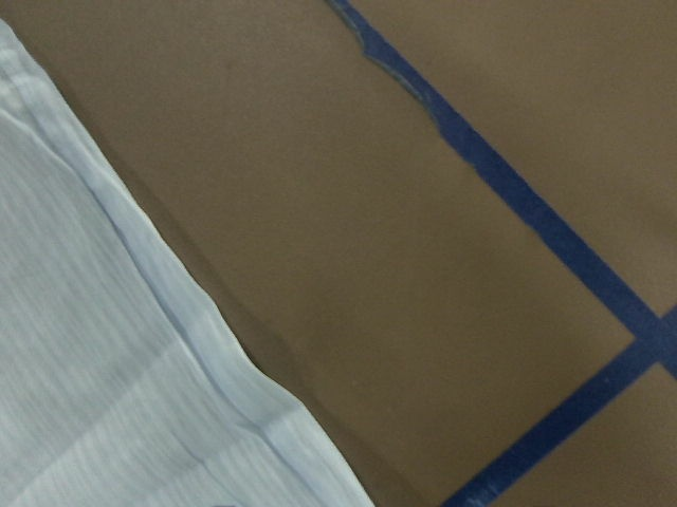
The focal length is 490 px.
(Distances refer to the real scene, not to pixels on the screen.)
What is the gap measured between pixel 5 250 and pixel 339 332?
0.450 feet

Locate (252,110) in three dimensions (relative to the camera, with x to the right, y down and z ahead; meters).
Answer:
(-0.033, -0.054, 0.185)

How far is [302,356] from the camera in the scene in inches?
7.04

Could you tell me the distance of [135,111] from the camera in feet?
0.626

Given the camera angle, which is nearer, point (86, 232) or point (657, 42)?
point (657, 42)

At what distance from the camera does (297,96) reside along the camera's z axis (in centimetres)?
18.3

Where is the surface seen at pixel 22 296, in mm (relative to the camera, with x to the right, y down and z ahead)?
(-126, 18, 193)

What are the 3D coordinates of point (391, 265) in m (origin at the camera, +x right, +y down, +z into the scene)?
(0.019, 0.005, 0.176)

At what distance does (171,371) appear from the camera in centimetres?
18.2

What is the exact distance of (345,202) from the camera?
179 mm

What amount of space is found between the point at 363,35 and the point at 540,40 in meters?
0.063

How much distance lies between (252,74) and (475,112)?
8.4 centimetres

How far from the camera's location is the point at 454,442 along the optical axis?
0.559 ft

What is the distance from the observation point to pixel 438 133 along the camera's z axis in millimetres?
176

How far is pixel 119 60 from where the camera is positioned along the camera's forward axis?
19.3 cm

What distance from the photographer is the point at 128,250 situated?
0.609 ft

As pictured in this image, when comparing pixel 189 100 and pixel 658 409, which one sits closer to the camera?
pixel 658 409

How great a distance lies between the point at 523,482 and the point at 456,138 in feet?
0.398

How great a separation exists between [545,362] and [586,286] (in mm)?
30

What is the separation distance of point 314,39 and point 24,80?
116 mm
